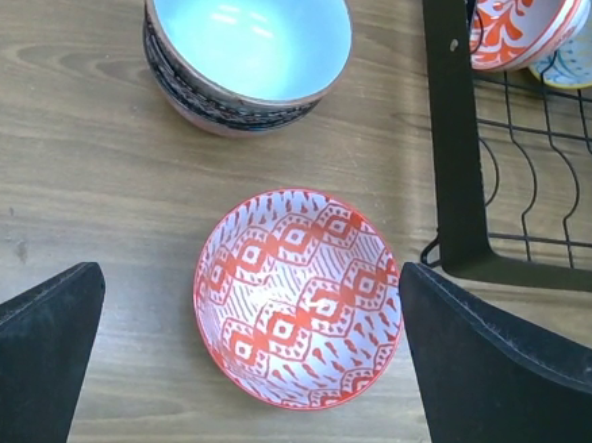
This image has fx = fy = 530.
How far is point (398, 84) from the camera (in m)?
0.41
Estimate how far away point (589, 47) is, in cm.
43.8
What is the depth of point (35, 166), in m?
0.32
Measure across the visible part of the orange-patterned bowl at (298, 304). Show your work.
Real span ≈ 11.7 cm
Opposite edges: (297, 189), (297, 408)
Span in pixels = 408 − 189 = 219 px
